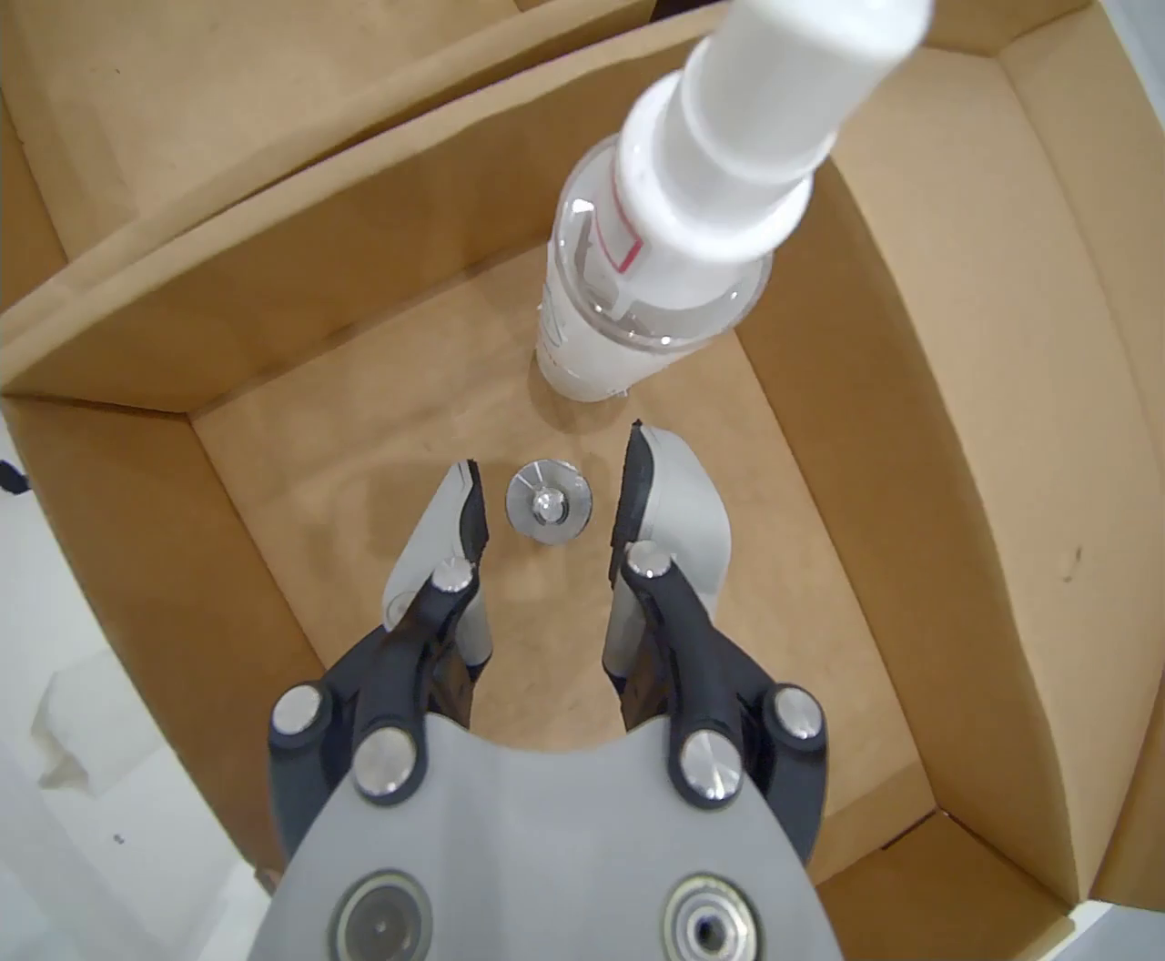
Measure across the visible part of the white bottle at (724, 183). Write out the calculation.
Actual size ≈ 2.7 cm
Endpoints: (625, 120), (795, 228)
Apparent size = √((795 − 625)² + (228 − 120)²) = 201 px
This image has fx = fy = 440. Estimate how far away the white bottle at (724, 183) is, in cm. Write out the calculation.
Depth = focal length × actual size / apparent size = 440 × 2.7 / 201 = 5.9 cm
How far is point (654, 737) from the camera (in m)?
0.061
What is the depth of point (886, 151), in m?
0.116
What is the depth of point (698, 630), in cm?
7.6
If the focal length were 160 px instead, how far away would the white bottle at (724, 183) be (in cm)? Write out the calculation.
Depth = focal length × actual size / apparent size = 160 × 2.7 / 201 = 2.1 cm
